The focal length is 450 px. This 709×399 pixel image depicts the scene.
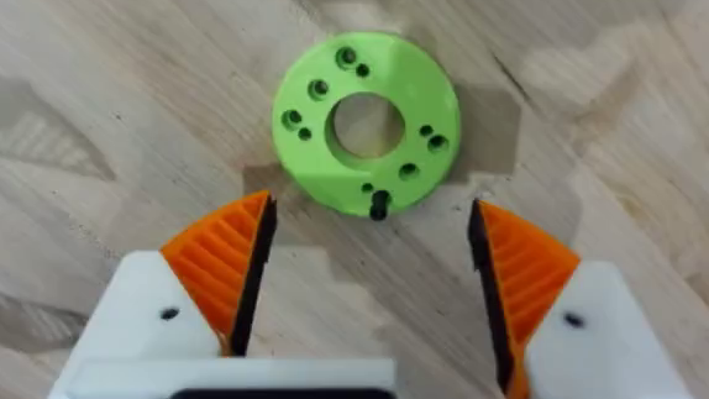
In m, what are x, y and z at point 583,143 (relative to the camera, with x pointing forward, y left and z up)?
(0.227, -0.117, 0.029)

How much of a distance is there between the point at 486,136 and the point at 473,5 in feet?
0.21

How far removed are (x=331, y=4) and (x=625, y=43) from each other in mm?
140

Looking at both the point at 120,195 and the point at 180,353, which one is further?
the point at 120,195

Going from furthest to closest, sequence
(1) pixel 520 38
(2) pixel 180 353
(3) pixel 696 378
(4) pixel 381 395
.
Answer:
(3) pixel 696 378 > (1) pixel 520 38 > (2) pixel 180 353 > (4) pixel 381 395

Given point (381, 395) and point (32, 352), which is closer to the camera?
point (381, 395)

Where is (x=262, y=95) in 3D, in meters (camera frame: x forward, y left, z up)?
(0.230, 0.047, 0.053)

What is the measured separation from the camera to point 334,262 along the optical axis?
0.26 meters

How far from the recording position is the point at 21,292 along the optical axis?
0.944ft

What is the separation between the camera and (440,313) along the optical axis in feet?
0.89

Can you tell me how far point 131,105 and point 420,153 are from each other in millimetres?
151

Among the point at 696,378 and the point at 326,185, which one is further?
the point at 696,378

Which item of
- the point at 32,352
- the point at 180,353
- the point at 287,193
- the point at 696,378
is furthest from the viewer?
the point at 32,352

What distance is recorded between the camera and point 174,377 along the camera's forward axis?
0.380 feet

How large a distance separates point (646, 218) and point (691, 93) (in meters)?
0.07

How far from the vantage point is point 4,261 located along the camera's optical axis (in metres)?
0.28

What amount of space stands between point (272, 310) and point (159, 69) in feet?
0.49

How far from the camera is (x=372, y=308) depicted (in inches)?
10.72

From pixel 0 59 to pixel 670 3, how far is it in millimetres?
326

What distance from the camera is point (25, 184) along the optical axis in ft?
0.85

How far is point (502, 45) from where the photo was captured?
8.35 inches

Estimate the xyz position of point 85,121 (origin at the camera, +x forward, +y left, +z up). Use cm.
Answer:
(24.2, 14.1, 4.1)

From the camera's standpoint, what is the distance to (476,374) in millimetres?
285
